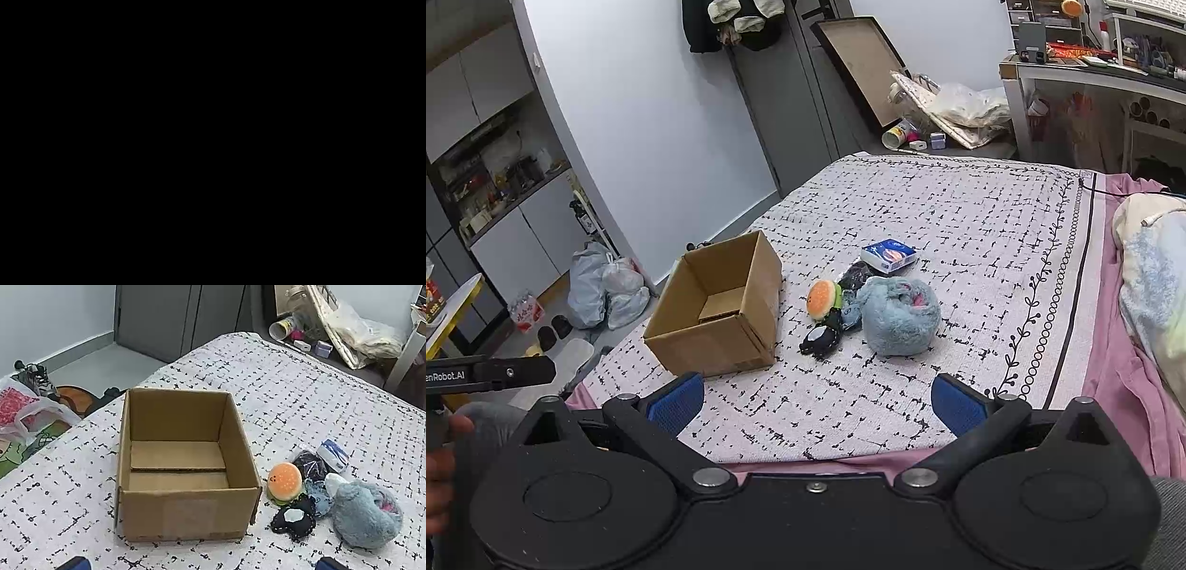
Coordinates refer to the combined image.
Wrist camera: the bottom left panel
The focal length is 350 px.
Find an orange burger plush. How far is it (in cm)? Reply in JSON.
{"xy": [286, 480], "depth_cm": 48.5}
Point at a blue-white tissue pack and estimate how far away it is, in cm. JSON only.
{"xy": [335, 452], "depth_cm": 52.0}
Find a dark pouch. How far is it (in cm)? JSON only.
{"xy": [311, 463], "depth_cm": 52.3}
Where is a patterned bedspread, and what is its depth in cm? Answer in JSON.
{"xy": [302, 398], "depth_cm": 72.6}
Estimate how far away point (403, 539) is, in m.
0.454
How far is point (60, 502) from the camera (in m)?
0.433
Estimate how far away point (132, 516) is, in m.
0.373
